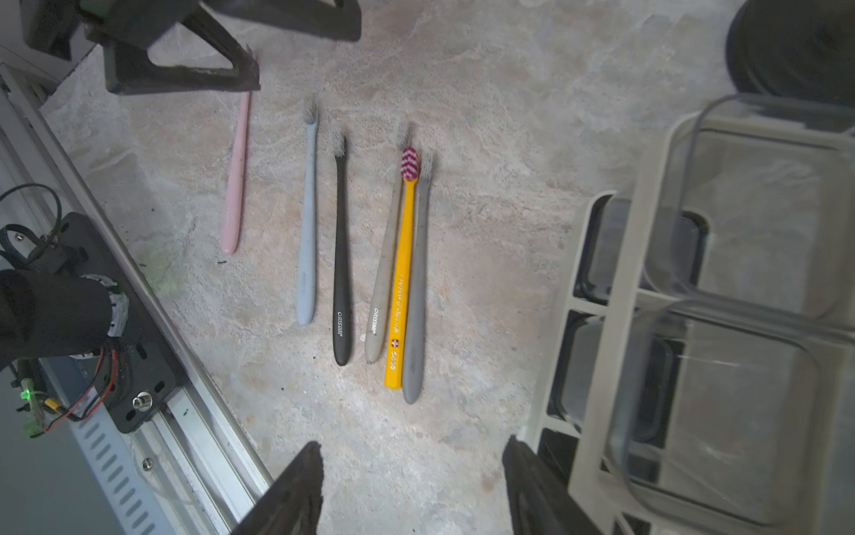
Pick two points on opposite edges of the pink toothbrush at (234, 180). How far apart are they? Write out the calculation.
Actual size: about 13.3 cm
Edges: (228, 254), (240, 111)
Size in pixels = sqrt((240 - 228)^2 + (254 - 111)^2) = 144 px
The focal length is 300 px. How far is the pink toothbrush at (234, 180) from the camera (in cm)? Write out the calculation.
Depth = focal length * actual size / size in pixels = 300 * 13.3 / 144 = 27.7 cm
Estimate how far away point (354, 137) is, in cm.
27.3
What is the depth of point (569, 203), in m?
0.235
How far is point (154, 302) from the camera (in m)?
0.283
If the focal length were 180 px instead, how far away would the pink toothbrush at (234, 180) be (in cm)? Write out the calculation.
Depth = focal length * actual size / size in pixels = 180 * 13.3 / 144 = 16.6 cm
